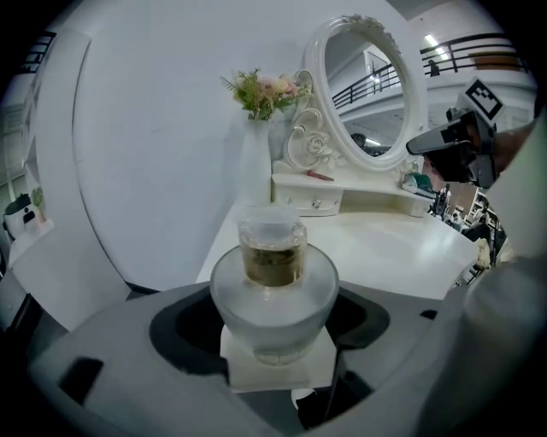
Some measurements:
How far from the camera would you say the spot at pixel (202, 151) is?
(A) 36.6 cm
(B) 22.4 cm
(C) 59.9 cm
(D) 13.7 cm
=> (A)
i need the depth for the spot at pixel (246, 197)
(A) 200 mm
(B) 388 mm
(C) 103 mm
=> (B)
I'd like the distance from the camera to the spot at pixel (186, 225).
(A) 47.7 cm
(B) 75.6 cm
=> (A)
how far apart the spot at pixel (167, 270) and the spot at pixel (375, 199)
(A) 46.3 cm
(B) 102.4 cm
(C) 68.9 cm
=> (B)
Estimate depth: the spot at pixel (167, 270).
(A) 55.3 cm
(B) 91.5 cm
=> (A)
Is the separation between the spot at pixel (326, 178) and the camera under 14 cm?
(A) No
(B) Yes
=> (A)
